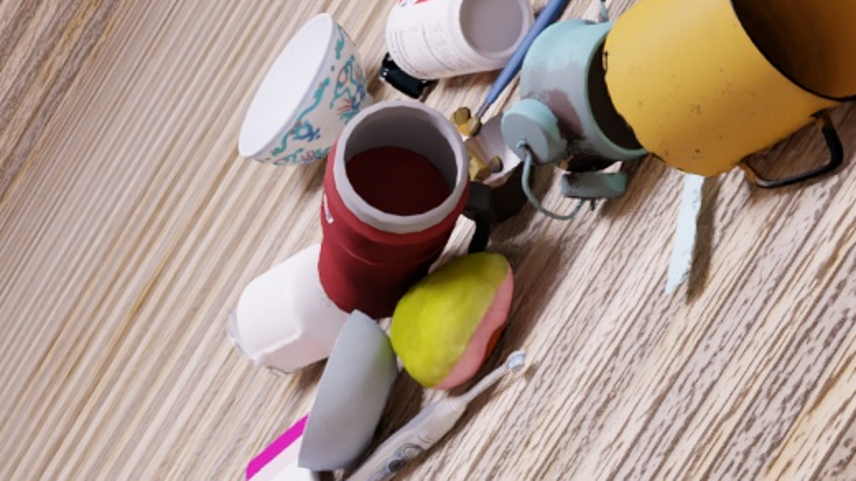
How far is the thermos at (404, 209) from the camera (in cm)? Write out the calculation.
Opposite edges: (435, 109), (336, 308)
Real size across the view: about 13.8 cm
Size in pixels = sqrt((435 - 336)^2 + (308 - 109)^2) = 222 px
Focal length: about 1510 px
Distance from the camera = focal length * real size / size in pixels = 1510 * 13.8 / 222 = 93.9 cm
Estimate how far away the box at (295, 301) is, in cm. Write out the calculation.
Opposite edges: (244, 356), (347, 312)
Real size across the view: about 8.2 cm
Size in pixels = sqrt((347 - 244)^2 + (356 - 312)^2) = 112 px
Distance from the camera = focal length * real size / size in pixels = 1510 * 8.2 / 112 = 110.6 cm
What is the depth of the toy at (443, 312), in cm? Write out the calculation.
Opposite edges: (451, 260), (451, 391)
Real size across the view: about 7.9 cm
Size in pixels = 391 - 260 = 131 px
Distance from the camera = focal length * real size / size in pixels = 1510 * 7.9 / 131 = 91.1 cm
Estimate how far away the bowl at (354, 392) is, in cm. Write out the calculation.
Opposite edges: (377, 321), (321, 473)
Real size across the view: about 10.3 cm
Size in pixels = sqrt((377 - 321)^2 + (473 - 321)^2) = 162 px
Distance from the camera = focal length * real size / size in pixels = 1510 * 10.3 / 162 = 96.0 cm
